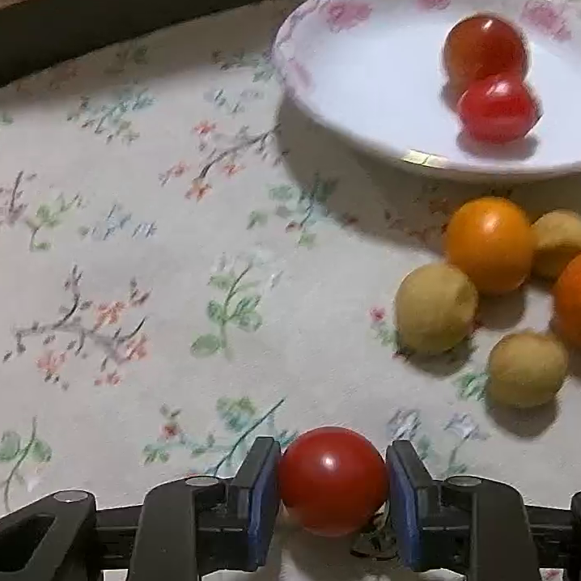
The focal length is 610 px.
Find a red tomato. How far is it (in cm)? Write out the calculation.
Pixel: (332, 481)
Endpoints: (333, 426), (333, 536)
Apparent size = 536 − 426 = 110 px
Physical size ≈ 2.8 cm
Depth = focal length × physical size ÷ apparent size = 610 × 2.8 ÷ 110 = 15.5 cm
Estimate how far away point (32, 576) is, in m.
0.067
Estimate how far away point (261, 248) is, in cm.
23.0
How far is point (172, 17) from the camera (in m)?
0.323
